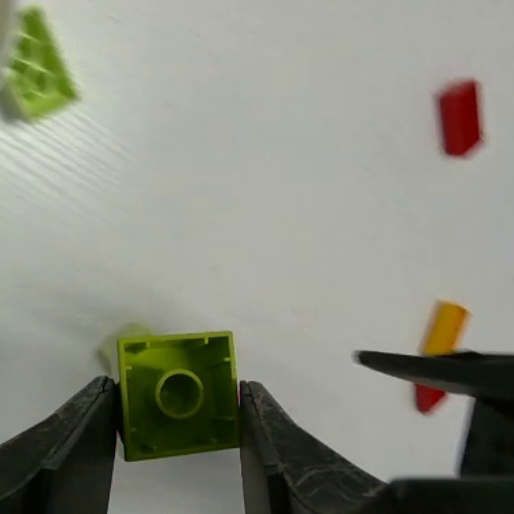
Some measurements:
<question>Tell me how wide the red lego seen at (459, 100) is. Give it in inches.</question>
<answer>1.4 inches</answer>
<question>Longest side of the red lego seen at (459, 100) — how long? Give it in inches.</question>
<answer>2.6 inches</answer>
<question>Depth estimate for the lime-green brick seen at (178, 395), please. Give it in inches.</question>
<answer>5.6 inches</answer>
